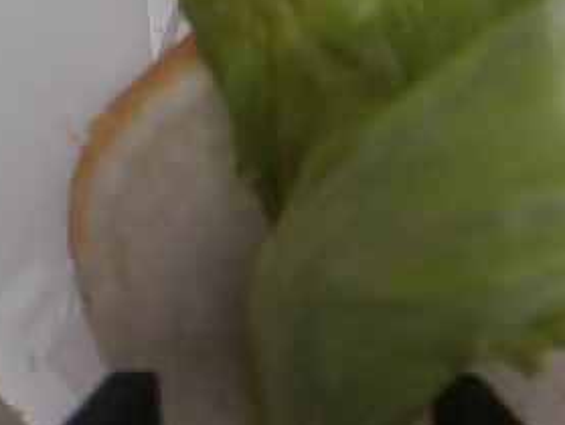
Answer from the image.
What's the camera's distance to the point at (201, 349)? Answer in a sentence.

The z-distance from the camera to the point at (201, 349) is 14.2 centimetres.

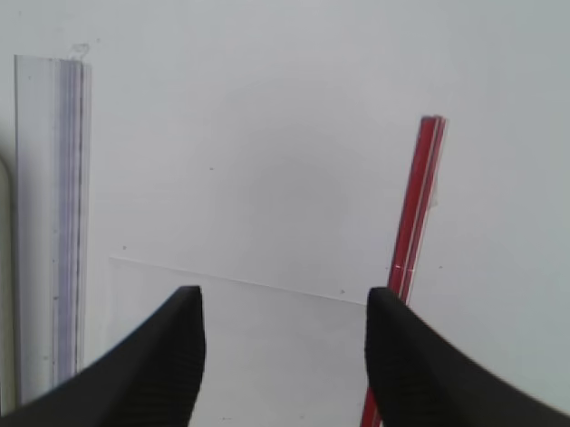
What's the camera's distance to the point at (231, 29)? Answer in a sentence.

The z-distance from the camera to the point at (231, 29) is 19.2 centimetres.

